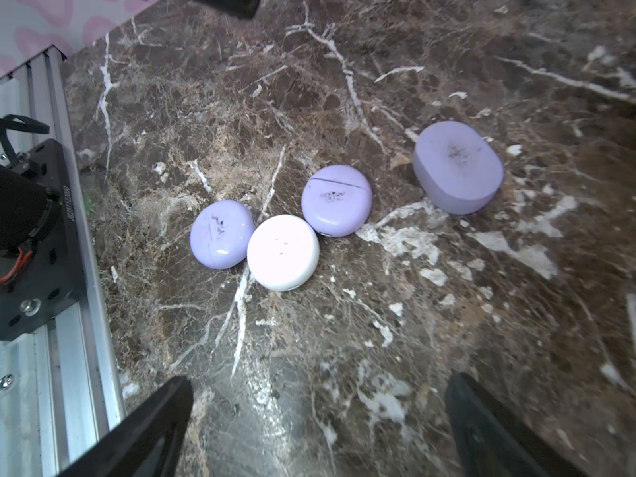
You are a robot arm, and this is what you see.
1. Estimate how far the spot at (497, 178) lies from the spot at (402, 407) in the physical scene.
132 millimetres
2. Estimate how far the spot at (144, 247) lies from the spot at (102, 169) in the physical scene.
113 millimetres
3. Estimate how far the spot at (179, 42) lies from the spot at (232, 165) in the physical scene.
216 millimetres
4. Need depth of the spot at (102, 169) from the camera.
269 millimetres
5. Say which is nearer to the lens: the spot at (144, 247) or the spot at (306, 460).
the spot at (306, 460)
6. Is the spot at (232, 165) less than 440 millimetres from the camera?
yes
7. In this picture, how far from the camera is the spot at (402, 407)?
146 millimetres
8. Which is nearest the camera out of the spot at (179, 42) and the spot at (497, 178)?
the spot at (497, 178)
